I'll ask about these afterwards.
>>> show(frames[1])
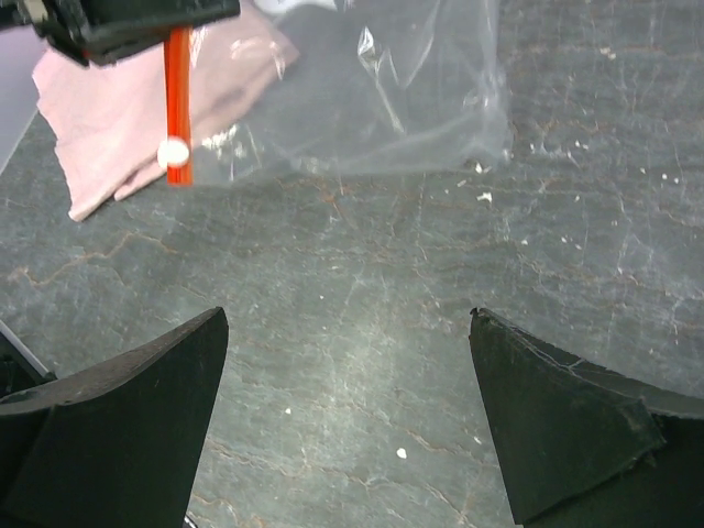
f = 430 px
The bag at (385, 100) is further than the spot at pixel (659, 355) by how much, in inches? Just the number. 4.5
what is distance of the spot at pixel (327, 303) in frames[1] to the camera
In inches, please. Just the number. 14.1
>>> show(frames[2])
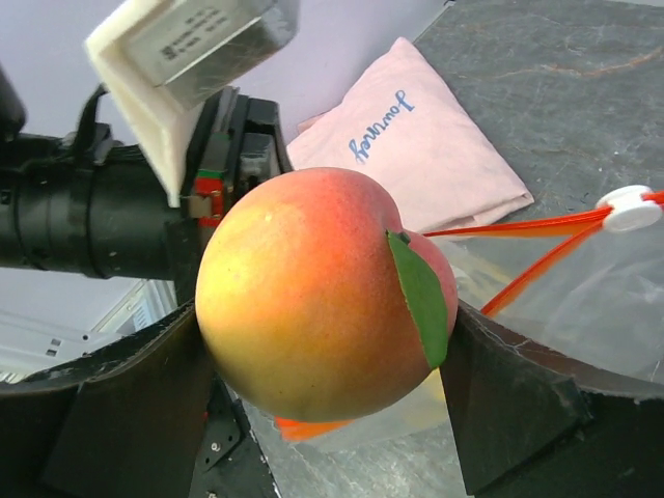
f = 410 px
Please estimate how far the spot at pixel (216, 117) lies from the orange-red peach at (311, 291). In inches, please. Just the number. 3.8
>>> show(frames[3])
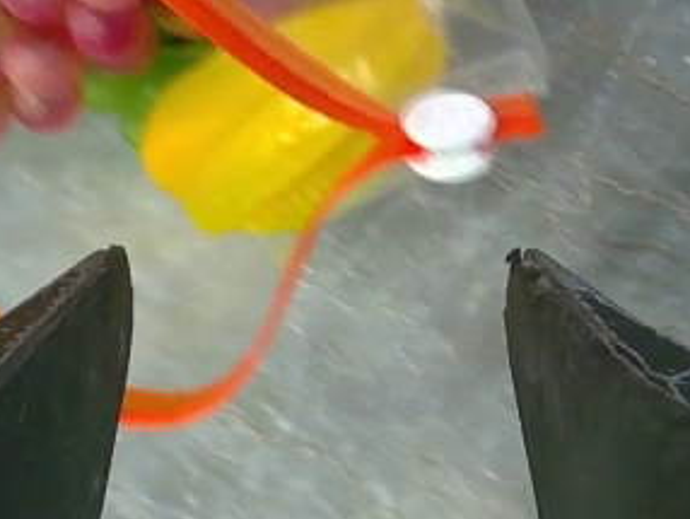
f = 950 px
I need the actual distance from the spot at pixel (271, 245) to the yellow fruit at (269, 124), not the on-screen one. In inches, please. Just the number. 4.5
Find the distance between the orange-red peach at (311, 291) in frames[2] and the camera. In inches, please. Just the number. 3.6
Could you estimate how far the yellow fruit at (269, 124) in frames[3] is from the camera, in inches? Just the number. 9.2
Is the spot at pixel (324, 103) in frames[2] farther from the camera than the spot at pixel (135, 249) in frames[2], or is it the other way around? spot at pixel (324, 103) in frames[2]
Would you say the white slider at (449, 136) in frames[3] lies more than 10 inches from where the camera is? No.
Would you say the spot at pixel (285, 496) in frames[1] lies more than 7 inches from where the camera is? Yes.
